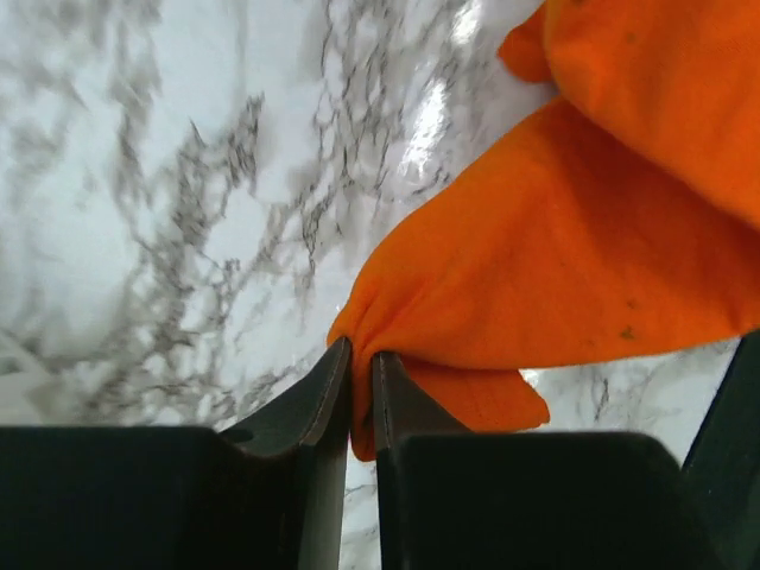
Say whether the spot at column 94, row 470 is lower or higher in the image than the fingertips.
The spot at column 94, row 470 is lower in the image.

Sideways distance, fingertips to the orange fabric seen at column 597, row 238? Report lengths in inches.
Something like 3.5 inches right.

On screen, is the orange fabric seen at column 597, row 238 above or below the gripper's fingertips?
The orange fabric seen at column 597, row 238 appears above the gripper's fingertips in the picture.

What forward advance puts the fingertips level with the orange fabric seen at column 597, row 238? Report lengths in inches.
Roughly 1.9 inches ahead of the tips.

